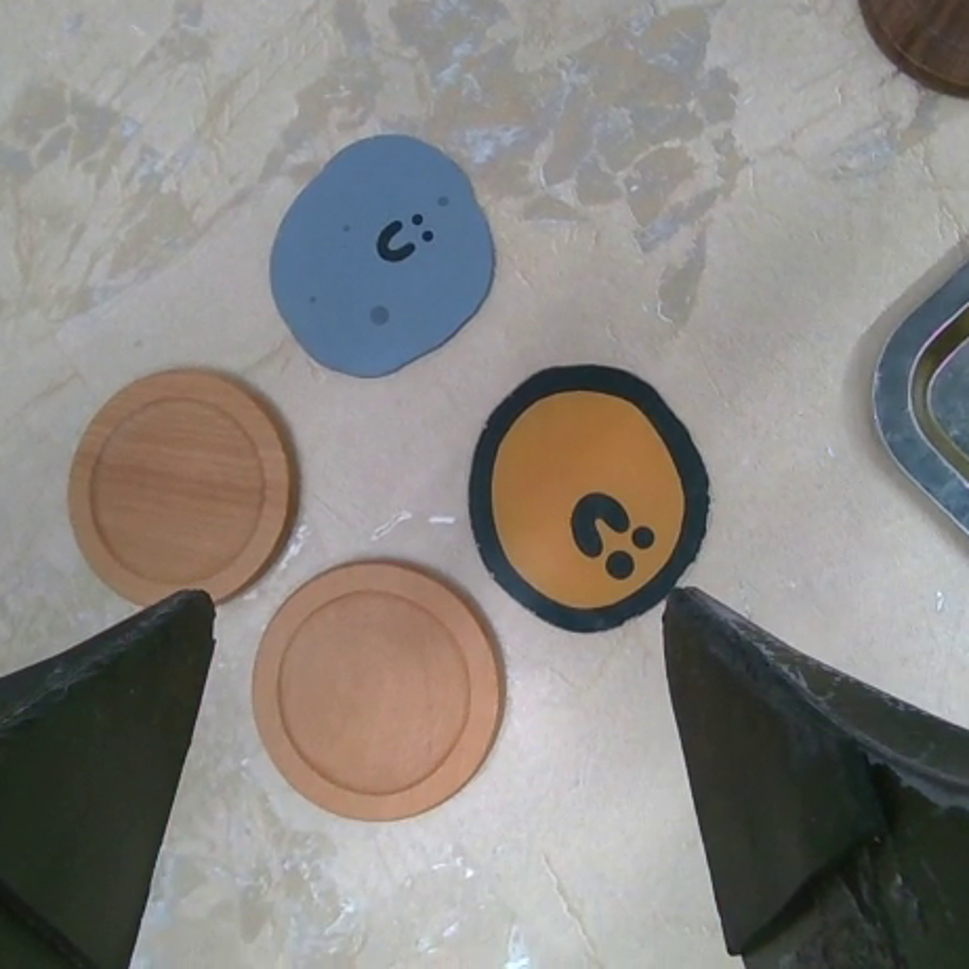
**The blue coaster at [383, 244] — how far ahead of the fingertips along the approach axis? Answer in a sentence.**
Only counting the approach direction, the blue coaster at [383, 244] is forward of the fingertip plane by 7.2 inches.

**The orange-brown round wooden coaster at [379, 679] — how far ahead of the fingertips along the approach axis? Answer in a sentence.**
Only counting the approach direction, the orange-brown round wooden coaster at [379, 679] is forward of the fingertip plane by 2.3 inches.

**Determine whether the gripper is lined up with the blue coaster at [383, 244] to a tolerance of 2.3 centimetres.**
Nope.

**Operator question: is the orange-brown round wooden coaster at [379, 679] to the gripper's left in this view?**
Yep.

